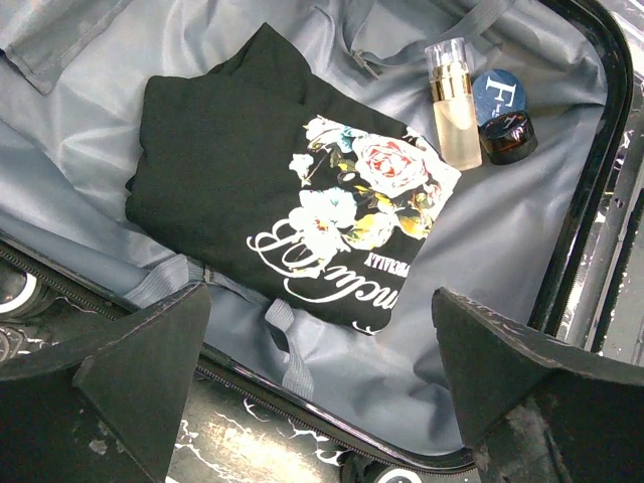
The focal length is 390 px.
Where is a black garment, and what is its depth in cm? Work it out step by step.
Pixel: (318, 221)
Endpoints: (144, 99), (421, 239)
Size in pixels = √((421 - 144)² + (239 - 99)²) = 310 px
True size ≈ 25.6 cm
Depth = focal length × true size / size in pixels = 390 × 25.6 / 310 = 32.2 cm
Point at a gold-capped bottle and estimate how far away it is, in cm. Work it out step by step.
Pixel: (450, 83)
Endpoints: (444, 41), (463, 170)
Size in pixels = √((463 - 444)² + (170 - 41)²) = 130 px
True size ≈ 12.2 cm
Depth = focal length × true size / size in pixels = 390 × 12.2 / 130 = 36.6 cm
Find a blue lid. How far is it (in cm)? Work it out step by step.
Pixel: (499, 95)
Endpoints: (488, 71), (503, 114)
Size in pixels = √((503 - 488)² + (114 - 71)²) = 46 px
True size ≈ 4.6 cm
Depth = focal length × true size / size in pixels = 390 × 4.6 / 46 = 39.0 cm
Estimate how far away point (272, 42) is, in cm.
34.8
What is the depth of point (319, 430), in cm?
22.2
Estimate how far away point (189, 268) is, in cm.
30.8
